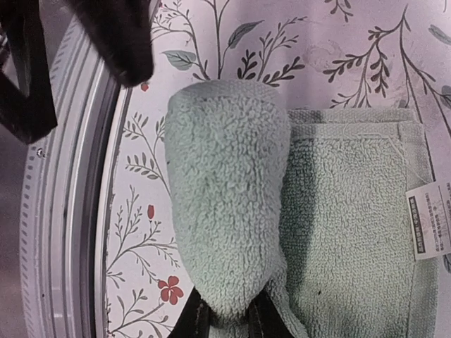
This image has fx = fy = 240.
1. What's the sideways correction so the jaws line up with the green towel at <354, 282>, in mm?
right by 52
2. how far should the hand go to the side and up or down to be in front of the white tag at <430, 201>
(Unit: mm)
right by 91, up by 39
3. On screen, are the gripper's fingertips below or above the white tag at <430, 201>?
below
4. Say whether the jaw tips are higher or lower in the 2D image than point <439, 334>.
higher
